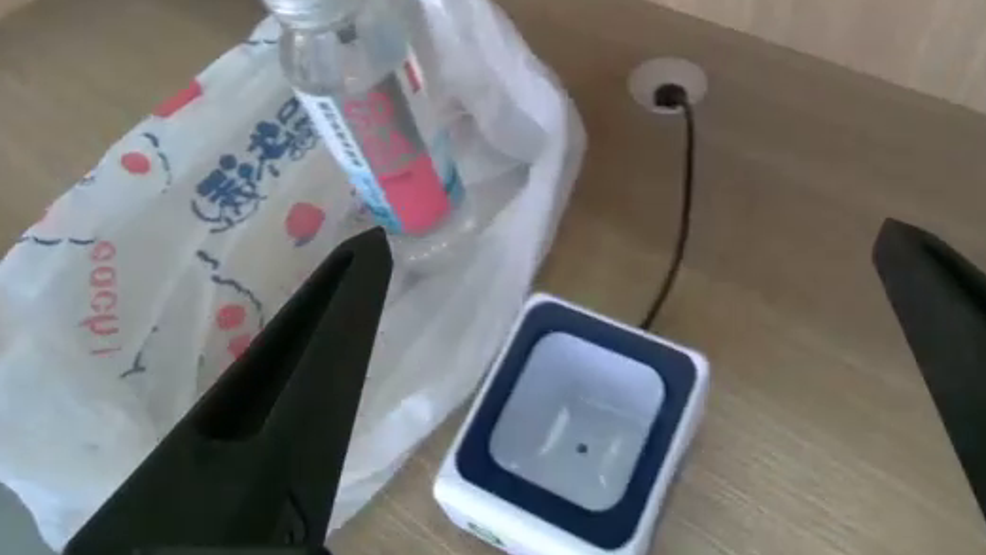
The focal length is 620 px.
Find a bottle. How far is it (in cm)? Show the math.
Pixel: (349, 61)
Opposite edges: (313, 121), (421, 67)
Size in the image = √((421 - 313)² + (121 - 67)²) = 121 px
True size ≈ 5.6 cm
Distance = focal length · true size / size in the image = 620 · 5.6 / 121 = 28.7 cm
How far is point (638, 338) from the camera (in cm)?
28.7
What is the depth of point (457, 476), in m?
0.271
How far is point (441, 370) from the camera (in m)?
0.316
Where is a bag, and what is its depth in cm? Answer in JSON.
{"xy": [131, 296], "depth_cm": 32.8}
